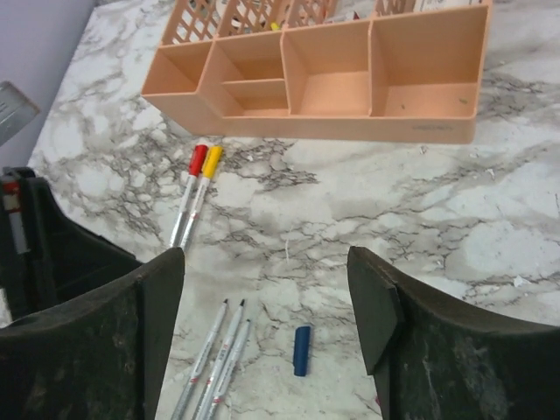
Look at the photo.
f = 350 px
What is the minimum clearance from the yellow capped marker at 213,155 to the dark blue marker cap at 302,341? About 155 mm
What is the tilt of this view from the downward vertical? About 31°
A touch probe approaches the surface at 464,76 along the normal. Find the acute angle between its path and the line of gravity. About 89°
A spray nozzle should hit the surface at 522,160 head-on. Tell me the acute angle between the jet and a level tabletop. About 90°
